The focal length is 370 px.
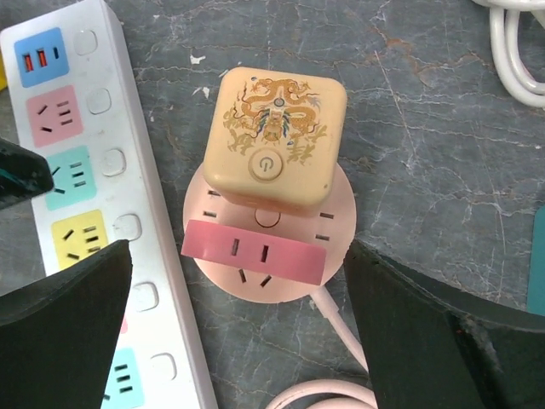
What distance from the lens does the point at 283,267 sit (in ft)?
0.50

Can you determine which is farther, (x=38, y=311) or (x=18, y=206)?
(x=18, y=206)

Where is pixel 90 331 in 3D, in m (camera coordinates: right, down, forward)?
(-0.054, 0.038, 0.104)

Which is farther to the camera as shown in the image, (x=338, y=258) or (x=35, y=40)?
(x=35, y=40)

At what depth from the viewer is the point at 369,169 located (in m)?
0.24

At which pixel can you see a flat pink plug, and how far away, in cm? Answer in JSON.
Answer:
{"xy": [258, 251], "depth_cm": 15.3}

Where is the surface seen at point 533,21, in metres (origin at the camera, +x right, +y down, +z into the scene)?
(0.166, -0.116, 0.248)

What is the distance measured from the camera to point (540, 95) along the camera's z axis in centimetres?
23.7

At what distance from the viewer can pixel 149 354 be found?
0.20 m

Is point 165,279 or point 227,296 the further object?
point 227,296

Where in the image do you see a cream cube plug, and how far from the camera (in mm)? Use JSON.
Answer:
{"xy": [276, 135], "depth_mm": 157}

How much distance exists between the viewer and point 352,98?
0.25 meters

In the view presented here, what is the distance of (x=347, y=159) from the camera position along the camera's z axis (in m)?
0.24

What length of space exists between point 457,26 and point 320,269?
198mm

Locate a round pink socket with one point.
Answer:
(325,200)

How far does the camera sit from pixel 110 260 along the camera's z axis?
12.0 cm

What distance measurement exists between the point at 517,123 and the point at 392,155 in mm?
79

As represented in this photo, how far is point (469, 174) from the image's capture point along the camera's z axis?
240 mm

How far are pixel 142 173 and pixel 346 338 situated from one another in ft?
0.51

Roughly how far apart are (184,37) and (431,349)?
249 mm
